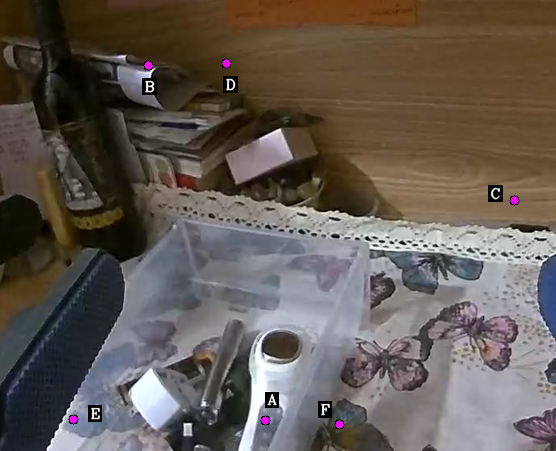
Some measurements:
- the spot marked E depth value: 0.333 metres
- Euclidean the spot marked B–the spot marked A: 0.343 metres
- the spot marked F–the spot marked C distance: 0.307 metres
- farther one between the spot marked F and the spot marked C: The spot marked C
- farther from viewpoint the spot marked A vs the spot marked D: The spot marked D
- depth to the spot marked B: 0.462 metres
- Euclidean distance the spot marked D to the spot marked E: 0.404 metres
